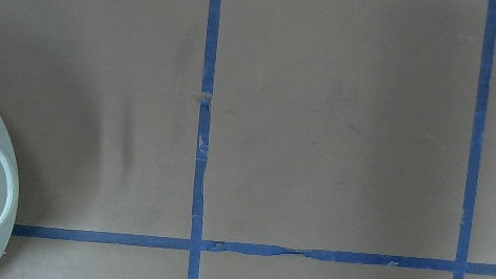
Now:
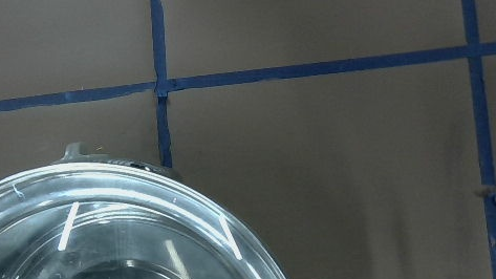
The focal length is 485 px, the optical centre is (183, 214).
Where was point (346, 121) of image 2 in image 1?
[99, 14]
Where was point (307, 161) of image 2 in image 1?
[60, 45]
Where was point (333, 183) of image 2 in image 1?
[79, 69]
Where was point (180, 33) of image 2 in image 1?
out of view
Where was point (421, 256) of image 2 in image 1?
[141, 144]
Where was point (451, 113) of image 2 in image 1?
[188, 24]
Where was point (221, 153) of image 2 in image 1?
out of view
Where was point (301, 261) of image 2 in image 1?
[42, 133]
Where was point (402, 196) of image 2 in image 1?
[134, 91]
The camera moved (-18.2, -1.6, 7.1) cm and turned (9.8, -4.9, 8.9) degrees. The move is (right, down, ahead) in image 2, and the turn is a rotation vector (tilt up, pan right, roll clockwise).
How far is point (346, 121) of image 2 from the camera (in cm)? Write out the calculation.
Match in image 1: (99, 14)
Lens distortion: small
With the camera's turn undone = (99, 14) rotated by (-9.8, 4.9, -8.9) degrees = (123, 118)
Disparity in x = 123 − 346 = -223 px
Pixels from centre = 123 − 183 = -60 px
Depth = (focal length × move right − pixels from centre × move ahead) / disparity = (485 × (-18.2) − (-60) × 7.1) / (-223) = (-8827 − (-426)) / (-223) = -8401 / (-223) = 37.7 cm
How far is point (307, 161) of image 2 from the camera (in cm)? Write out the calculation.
Match in image 1: (60, 45)
Lens distortion: small
With the camera's turn undone = (60, 45) rotated by (-9.8, 4.9, -8.9) degrees = (90, 152)
Disparity in x = 90 − 307 = -217 px
Pixels from centre = 90 − 183 = -93 px
Depth = (focal length × move right − pixels from centre × move ahead) / disparity = (485 × (-18.2) − (-93) × 7.1) / (-217) = (-8827 − (-660.3)) / (-217) = -8166.7 / (-217) = 37.6 cm
